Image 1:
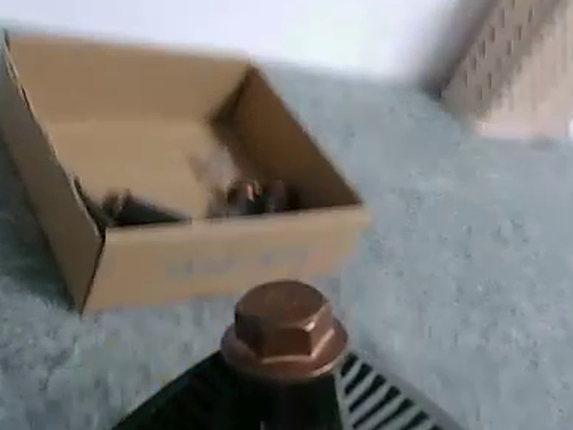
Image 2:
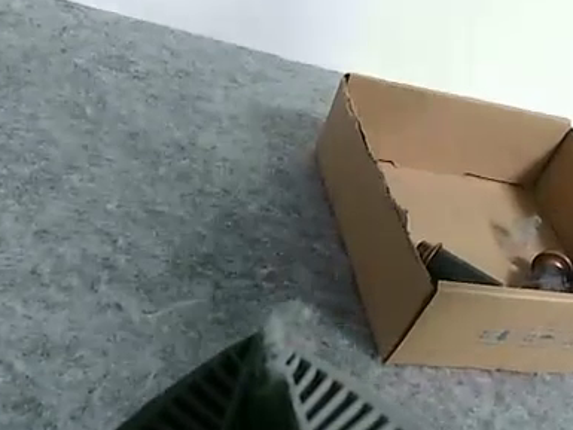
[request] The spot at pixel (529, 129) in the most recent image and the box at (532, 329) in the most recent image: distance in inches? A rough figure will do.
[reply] That's roughly 6 in.
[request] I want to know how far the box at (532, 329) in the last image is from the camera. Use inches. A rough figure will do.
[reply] Depth: 11 in.
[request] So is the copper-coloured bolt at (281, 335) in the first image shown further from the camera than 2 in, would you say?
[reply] Yes
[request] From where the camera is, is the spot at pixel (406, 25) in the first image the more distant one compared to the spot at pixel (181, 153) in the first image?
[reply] Yes
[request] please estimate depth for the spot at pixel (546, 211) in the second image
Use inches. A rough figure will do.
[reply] About 16 in from the camera.
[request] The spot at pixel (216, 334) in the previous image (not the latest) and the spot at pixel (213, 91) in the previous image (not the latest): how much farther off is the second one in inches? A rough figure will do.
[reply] by 5 in
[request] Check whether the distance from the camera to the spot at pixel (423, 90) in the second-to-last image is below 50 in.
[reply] Yes
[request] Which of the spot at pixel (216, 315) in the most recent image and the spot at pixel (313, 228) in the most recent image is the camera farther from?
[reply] The spot at pixel (313, 228) in the most recent image.
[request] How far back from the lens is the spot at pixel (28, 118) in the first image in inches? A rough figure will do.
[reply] The depth is 13 in.
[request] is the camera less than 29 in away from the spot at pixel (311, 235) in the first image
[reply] Yes
